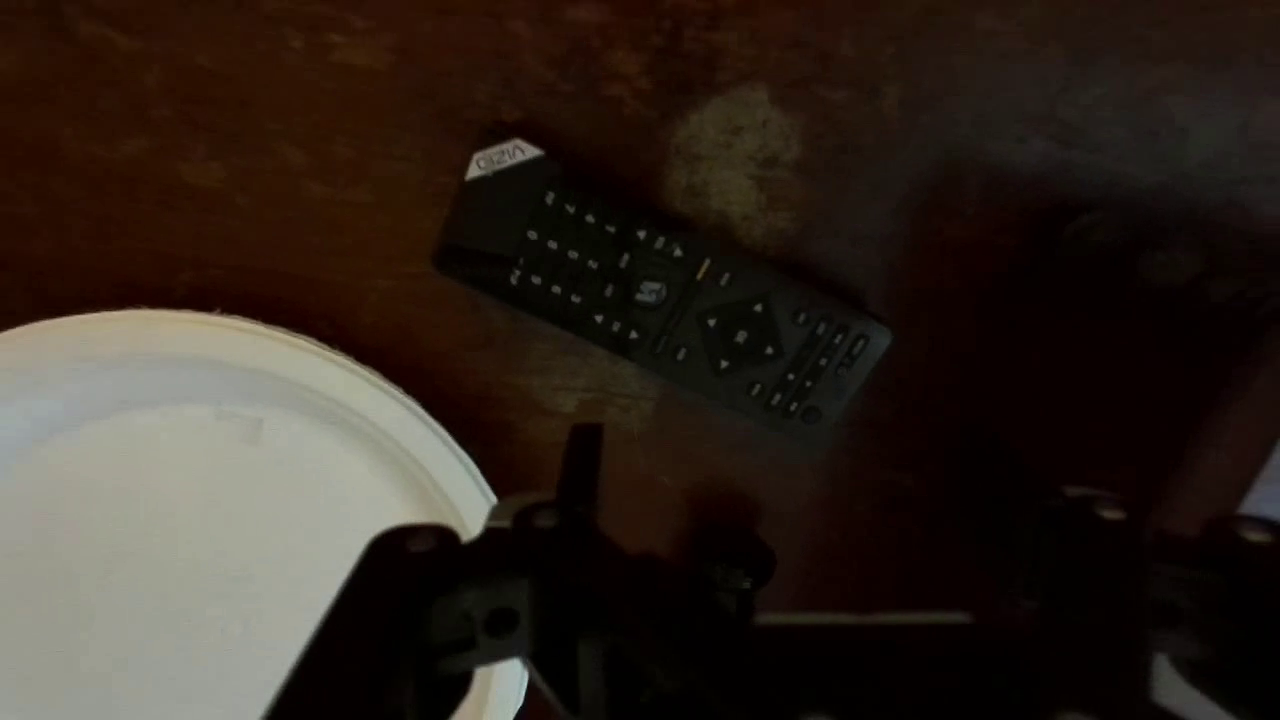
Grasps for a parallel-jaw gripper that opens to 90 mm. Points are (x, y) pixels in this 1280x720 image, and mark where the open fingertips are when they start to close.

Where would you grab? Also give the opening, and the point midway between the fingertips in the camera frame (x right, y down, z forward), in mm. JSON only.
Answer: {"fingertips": [[622, 366], [723, 198]], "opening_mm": 77, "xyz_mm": [11, -29, 280]}

